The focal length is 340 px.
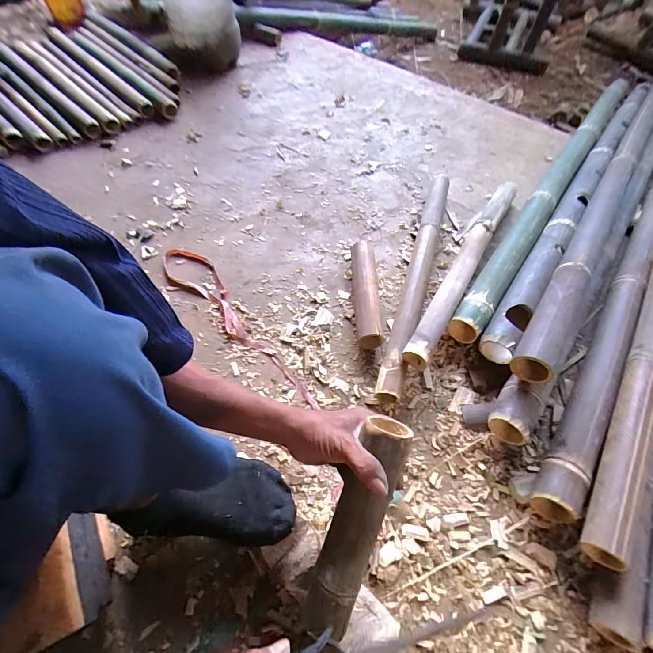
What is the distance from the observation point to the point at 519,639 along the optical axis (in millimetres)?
447

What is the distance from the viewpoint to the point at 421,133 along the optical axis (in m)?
1.065

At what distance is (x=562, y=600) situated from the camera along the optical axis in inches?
18.56

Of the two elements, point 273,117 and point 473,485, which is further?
point 273,117

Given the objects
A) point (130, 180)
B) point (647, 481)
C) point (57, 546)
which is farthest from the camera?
point (130, 180)

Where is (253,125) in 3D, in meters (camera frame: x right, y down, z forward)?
(-0.214, -0.592, 1.008)

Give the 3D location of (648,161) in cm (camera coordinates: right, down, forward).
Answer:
(88.1, -45.1, 93.6)

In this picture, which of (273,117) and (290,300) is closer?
(290,300)

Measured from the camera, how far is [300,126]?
3.356ft

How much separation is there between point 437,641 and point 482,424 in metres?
0.307

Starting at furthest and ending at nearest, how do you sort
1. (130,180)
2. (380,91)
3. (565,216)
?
1. (380,91)
2. (130,180)
3. (565,216)

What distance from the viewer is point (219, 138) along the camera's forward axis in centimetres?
101.6

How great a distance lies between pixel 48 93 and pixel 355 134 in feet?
2.924

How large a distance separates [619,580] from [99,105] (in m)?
1.490

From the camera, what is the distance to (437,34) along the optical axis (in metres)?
1.711

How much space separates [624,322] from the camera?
636 mm

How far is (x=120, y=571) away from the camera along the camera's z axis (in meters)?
0.472

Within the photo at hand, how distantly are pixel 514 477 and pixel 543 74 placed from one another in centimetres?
198.3

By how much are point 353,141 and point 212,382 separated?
0.894m

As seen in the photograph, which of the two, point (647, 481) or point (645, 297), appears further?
point (645, 297)

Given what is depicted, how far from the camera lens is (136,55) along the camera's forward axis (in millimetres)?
1094

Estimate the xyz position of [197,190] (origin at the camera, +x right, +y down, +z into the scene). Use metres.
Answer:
(-0.330, -0.348, 0.876)

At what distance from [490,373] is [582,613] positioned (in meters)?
0.348
